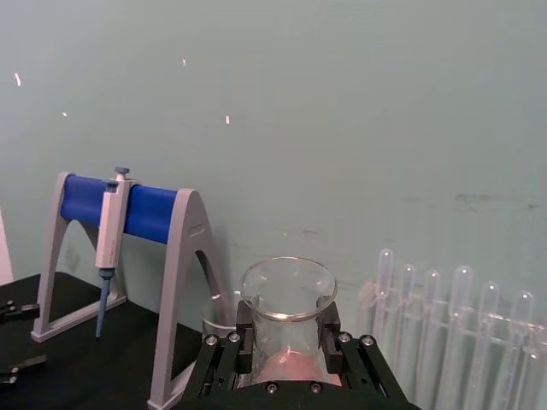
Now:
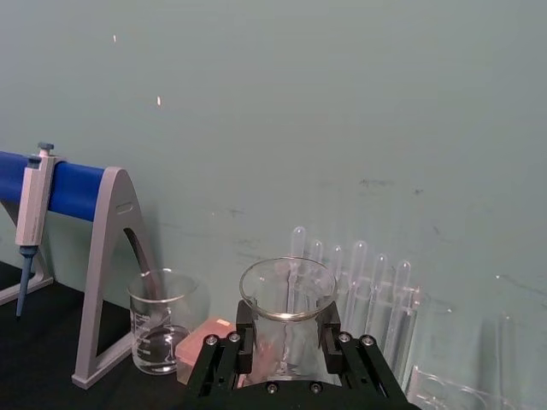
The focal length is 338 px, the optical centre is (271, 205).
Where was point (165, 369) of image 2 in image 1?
hidden
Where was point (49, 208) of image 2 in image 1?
[125, 231]
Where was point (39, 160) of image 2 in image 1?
[117, 184]
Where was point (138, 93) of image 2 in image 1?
[207, 113]
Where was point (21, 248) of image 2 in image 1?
[101, 270]
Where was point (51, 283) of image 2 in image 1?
[124, 301]
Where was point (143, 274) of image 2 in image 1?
[214, 297]
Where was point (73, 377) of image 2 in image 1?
[149, 402]
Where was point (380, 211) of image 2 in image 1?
[487, 230]
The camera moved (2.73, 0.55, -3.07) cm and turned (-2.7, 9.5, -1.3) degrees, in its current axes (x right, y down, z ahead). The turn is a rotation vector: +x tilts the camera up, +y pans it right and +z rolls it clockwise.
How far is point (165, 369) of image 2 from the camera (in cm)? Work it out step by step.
In image 1: hidden, so can't triangulate
Depth by eye ≈ 45.3 cm
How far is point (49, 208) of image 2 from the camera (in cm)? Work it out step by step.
In image 1: (125, 231)
Lens distortion: small
Corrected for the turn = (125, 231) rotated by (2.7, -9.5, 1.3) degrees = (53, 212)
Parallax in x = 53 − 49 = 4 px, too small to triangulate
Depth by eye ≈ 45.7 cm
